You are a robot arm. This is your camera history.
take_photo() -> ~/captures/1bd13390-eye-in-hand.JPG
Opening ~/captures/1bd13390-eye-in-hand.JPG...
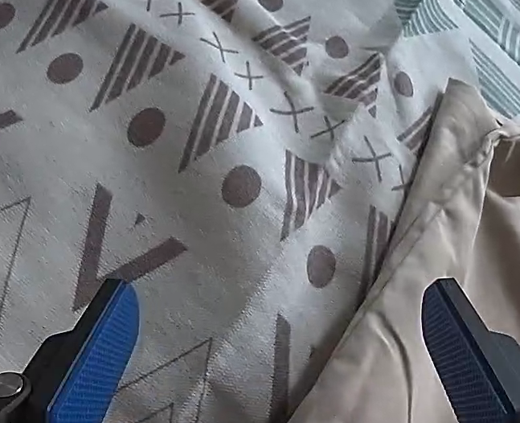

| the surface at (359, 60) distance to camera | 9.7 inches |
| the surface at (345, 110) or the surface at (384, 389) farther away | the surface at (345, 110) |
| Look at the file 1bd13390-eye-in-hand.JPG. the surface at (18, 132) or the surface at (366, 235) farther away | the surface at (366, 235) |
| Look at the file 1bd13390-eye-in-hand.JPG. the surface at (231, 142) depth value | 7.4 inches |
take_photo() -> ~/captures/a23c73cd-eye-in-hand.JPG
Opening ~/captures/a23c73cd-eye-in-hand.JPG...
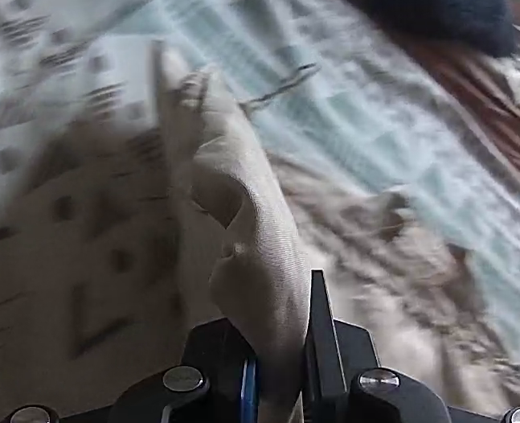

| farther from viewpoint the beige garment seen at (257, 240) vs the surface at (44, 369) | the surface at (44, 369) |
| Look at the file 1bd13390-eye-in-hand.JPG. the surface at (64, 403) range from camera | 3.0 inches |
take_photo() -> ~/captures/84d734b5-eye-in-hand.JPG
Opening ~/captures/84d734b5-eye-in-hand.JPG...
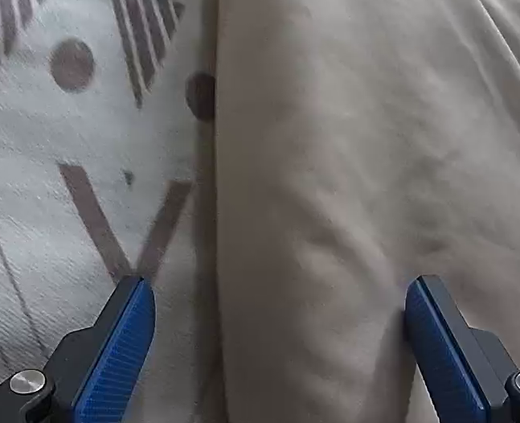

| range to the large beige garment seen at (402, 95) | 5.8 inches |
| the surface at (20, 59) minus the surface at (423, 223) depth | -0.9 inches |
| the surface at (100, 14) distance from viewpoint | 5.3 inches |
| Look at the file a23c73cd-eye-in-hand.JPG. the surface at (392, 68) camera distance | 27.2 inches |
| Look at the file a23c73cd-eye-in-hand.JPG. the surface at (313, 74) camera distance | 21.9 inches |
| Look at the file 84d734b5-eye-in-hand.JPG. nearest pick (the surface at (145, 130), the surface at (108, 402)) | the surface at (108, 402) |
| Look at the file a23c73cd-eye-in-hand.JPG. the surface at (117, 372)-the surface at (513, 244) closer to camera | the surface at (117, 372) |
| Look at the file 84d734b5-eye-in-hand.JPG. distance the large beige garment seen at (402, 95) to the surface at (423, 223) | 1.6 inches |
